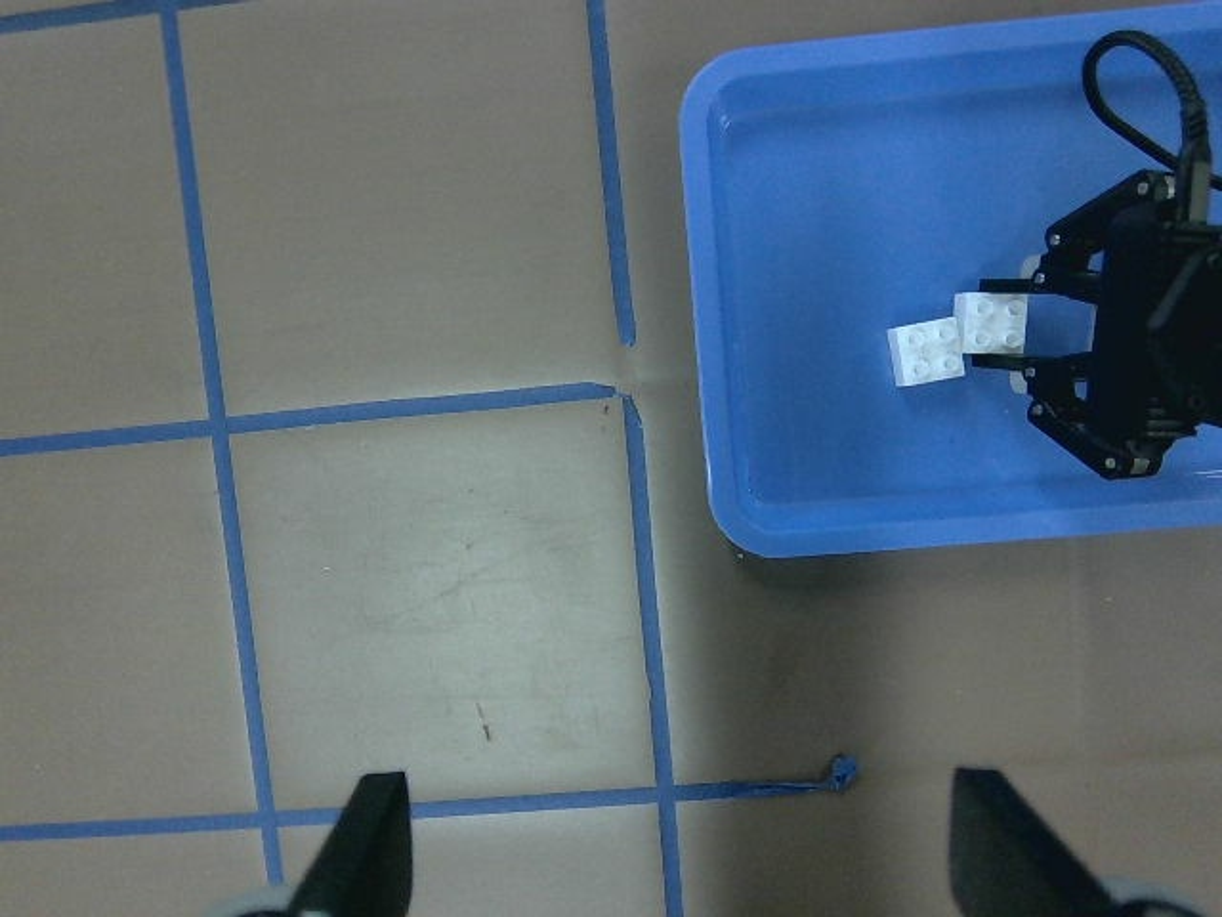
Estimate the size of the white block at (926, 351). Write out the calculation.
True size ~ 3.5 cm
Edges: (893, 358), (958, 346)
Apparent size = sqrt((958 - 893)**2 + (358 - 346)**2) = 66 px
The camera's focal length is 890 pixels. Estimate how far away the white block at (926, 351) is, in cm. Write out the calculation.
Distance from the camera = focal length * true size / apparent size = 890 * 3.5 / 66 = 47.2 cm
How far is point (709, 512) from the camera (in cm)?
50.5
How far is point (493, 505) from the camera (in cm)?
51.3
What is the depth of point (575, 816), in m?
0.53
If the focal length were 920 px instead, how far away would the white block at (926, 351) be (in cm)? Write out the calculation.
Distance from the camera = focal length * true size / apparent size = 920 * 3.5 / 66 = 48.8 cm
